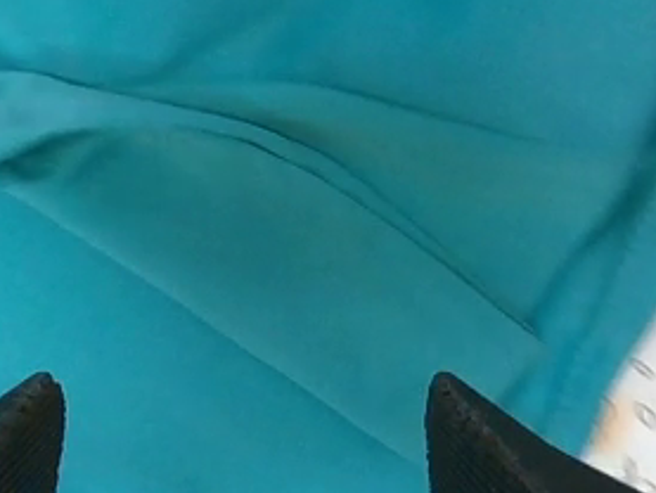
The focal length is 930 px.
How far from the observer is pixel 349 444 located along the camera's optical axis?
0.233 m

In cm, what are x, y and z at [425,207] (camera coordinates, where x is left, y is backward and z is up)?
(-2.2, -21.7, 0.9)

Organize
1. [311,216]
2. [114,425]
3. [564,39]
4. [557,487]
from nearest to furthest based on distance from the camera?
[557,487], [564,39], [311,216], [114,425]

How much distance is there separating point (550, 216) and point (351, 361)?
57 mm

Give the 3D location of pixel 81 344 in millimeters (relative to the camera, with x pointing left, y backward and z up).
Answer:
(64, -237, -26)

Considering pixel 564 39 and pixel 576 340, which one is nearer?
pixel 564 39

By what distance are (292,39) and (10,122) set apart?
2.71 inches

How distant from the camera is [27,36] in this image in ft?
0.700

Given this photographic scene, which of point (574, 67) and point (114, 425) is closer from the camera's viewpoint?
point (574, 67)

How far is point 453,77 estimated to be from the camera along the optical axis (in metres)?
0.211

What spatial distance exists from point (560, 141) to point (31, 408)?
0.444ft

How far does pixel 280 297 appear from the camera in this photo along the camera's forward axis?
225mm

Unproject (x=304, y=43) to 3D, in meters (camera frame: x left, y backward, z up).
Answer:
(0.006, -0.212, 0.046)

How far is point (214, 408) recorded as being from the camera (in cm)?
23.6

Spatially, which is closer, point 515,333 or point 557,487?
point 557,487

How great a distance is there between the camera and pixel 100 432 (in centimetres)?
24.1

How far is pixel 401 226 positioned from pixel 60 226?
85 mm

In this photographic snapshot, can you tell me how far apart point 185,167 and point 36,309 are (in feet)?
0.190

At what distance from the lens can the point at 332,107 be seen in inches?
8.43

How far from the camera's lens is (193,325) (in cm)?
23.2

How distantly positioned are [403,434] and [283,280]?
0.048 meters

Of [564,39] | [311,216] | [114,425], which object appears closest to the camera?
[564,39]

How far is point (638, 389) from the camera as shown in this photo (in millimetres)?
228
